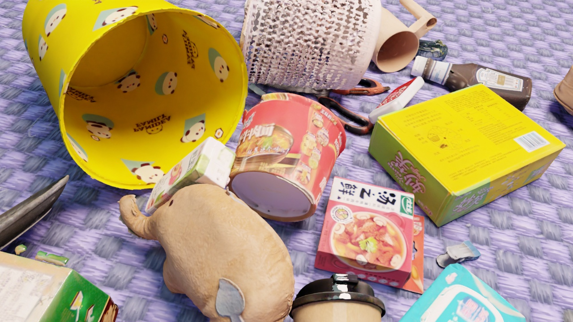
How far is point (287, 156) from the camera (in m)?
0.450
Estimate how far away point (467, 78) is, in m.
0.697
